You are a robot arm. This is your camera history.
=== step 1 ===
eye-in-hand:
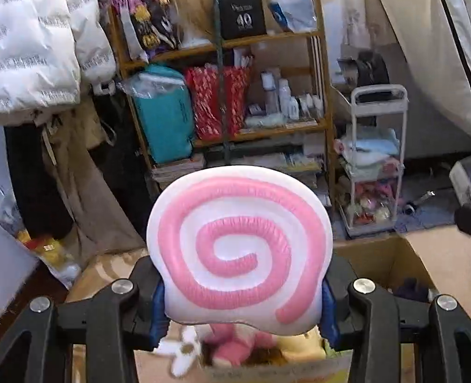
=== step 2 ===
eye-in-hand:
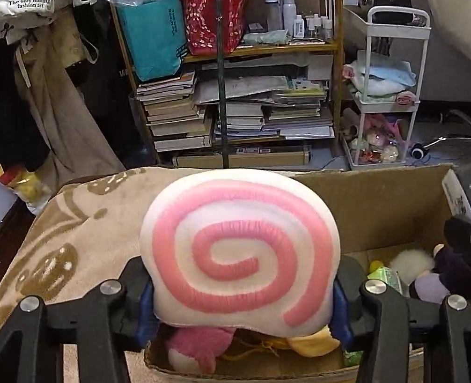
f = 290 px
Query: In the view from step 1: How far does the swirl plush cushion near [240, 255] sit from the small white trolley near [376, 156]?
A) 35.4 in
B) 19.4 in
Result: A
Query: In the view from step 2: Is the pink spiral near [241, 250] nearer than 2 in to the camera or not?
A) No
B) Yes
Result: A
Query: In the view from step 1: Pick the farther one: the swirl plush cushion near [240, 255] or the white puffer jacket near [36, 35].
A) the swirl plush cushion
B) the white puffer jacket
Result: B
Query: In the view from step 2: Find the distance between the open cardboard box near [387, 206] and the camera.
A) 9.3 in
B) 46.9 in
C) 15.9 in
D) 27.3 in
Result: A
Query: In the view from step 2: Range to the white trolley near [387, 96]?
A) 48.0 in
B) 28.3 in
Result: B
